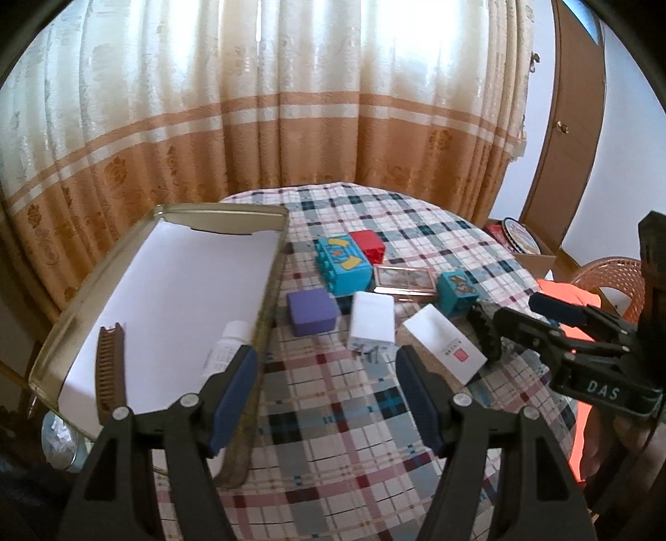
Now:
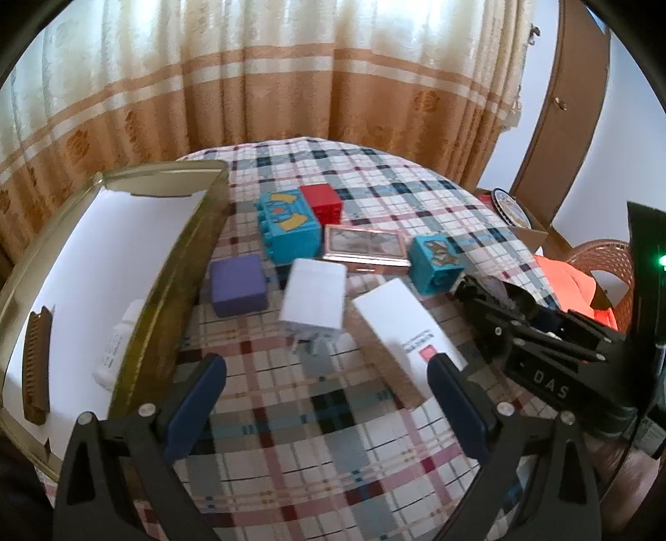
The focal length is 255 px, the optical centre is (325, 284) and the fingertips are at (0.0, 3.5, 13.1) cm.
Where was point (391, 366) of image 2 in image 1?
[433, 366]
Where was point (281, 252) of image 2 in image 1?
[343, 286]
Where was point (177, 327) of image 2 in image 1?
[264, 345]
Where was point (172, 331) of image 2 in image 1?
[264, 346]
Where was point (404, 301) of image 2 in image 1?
[440, 321]
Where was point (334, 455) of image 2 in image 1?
[393, 434]
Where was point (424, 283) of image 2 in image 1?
[449, 308]
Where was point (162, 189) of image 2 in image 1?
[224, 226]
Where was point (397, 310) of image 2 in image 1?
[436, 328]
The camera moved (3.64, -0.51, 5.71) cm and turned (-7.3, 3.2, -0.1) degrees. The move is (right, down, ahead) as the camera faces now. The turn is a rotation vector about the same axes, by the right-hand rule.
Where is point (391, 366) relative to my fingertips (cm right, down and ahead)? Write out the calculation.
Match in image 1: (433, 366)
Lens distortion: too large to triangulate
Depth by eye ~ 13.9 cm
Right of the camera ~ 3.8 cm
Down from the camera ~ 4.8 cm
Offset = (right, down, depth) - fingertips = (3.8, 4.8, 13.9) - (0.0, 3.5, 13.1) = (3.8, 1.3, 0.8) cm
Between the fingers? maybe
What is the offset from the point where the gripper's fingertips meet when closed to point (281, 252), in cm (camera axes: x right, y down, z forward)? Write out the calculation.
Match in image 1: (343, 286)
Lens distortion: small
Without the rotation = (343, 286) rotated by (7.3, -3.2, 0.1) degrees = (329, 253)
Disparity in x = 329 - 281 = 48 px
Pixels from centre = 329 - 325 = 4 px
Depth = (focal length * move right - pixels from centre * move ahead) / disparity = (255 * 3.64 - 4 * 5.71) / 48 = (928.2 - 22.84) / 48 = 905.36 / 48 = 18.9 cm
Right of the camera = (x - centre x) * depth / focal length = (281 - 325) * 18.9 / 255 = -3.3 cm
Down from the camera = (y - centre y) * depth / focal length = (252 - 284) * 18.9 / 255 = -2.4 cm
Offset = (right, down, depth) - fingertips = (-3.3, -2.4, 18.9) - (0.0, 3.5, 13.1) = (-3.3, -5.9, 5.8) cm
Between the fingers? no
